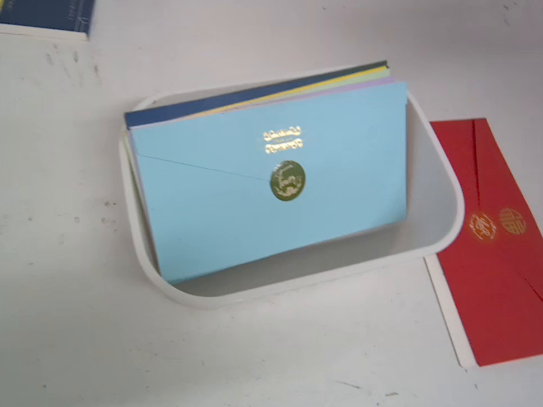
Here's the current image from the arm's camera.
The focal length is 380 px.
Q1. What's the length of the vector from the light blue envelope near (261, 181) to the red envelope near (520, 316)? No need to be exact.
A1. ~25 centimetres

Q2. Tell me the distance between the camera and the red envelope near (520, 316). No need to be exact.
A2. ~32 centimetres

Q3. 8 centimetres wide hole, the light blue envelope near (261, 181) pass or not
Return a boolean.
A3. false

